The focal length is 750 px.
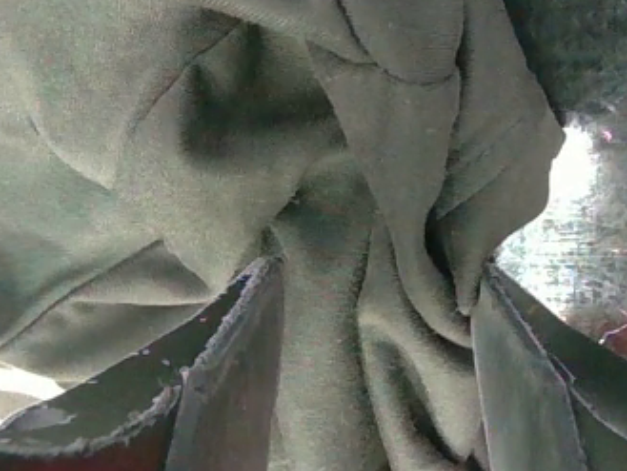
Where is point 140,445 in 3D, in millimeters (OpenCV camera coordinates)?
(-15, 18, 67)

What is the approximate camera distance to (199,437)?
0.279ft

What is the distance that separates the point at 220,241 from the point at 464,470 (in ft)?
0.300

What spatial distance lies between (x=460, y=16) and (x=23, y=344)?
0.170m

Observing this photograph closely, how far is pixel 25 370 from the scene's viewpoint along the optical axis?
242 mm

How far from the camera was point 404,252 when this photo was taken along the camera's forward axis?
0.154 m

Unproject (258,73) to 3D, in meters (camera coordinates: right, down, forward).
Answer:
(-0.011, -0.033, 0.152)

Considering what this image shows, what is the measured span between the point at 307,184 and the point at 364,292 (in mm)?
28

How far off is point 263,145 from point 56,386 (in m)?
0.144

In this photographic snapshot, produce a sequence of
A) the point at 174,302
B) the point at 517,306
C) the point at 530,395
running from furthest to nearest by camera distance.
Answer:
1. the point at 174,302
2. the point at 517,306
3. the point at 530,395

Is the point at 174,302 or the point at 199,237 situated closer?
the point at 199,237

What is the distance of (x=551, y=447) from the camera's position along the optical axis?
0.081 meters

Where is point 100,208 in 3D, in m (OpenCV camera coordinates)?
(-0.055, -0.007, 0.200)

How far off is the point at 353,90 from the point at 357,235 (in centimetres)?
3.6

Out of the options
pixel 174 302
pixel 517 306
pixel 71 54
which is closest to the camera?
pixel 517 306

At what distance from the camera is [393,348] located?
0.175 meters

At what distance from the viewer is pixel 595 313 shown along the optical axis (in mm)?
180

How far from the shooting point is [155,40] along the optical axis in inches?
5.64

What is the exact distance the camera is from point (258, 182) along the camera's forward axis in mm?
155

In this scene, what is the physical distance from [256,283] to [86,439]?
0.210 feet

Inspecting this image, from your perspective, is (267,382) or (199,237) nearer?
(267,382)

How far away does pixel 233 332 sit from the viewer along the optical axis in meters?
0.107

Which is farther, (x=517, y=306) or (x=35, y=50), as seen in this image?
(x=35, y=50)
